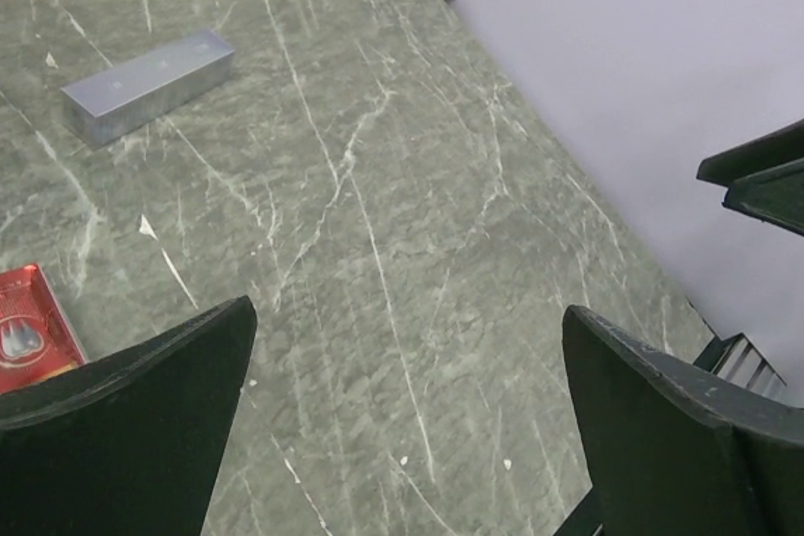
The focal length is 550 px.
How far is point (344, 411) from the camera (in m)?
0.464
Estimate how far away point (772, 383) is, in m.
0.775
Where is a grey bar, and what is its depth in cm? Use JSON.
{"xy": [115, 100], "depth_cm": 46.6}
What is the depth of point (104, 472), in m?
0.083
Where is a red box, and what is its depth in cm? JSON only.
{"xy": [28, 341], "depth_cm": 34.9}
